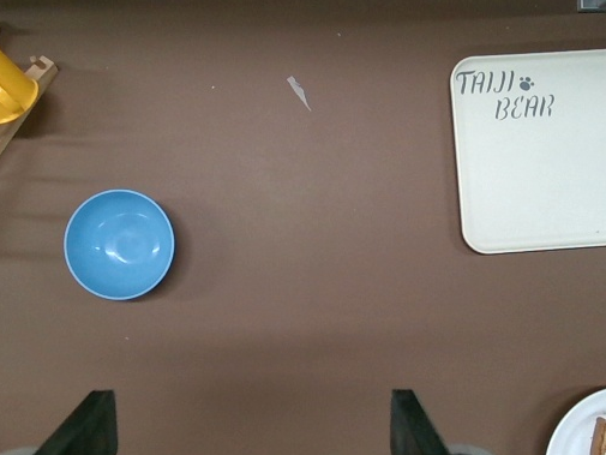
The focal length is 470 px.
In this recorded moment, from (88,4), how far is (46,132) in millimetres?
184

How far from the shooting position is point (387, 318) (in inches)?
24.37

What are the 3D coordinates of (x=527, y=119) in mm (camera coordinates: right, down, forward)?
(302, -146, 634)

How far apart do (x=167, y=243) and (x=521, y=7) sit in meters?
0.572

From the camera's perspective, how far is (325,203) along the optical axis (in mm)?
620

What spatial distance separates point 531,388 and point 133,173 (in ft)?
1.966

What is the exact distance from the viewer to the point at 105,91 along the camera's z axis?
2.000 ft

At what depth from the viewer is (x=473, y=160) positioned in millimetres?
630

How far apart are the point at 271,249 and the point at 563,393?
43.2 cm

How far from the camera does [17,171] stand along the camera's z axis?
601mm

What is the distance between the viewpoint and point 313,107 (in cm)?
62.3

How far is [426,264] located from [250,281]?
0.770 feet

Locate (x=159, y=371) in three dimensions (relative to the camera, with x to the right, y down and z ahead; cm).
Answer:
(-18.9, 18.9, 60.2)

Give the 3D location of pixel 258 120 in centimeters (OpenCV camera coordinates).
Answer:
(-6.0, -14.3, 61.9)

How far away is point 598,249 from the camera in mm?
636

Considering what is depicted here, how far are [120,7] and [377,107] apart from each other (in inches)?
14.67

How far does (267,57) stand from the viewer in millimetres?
622

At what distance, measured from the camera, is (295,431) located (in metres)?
0.609
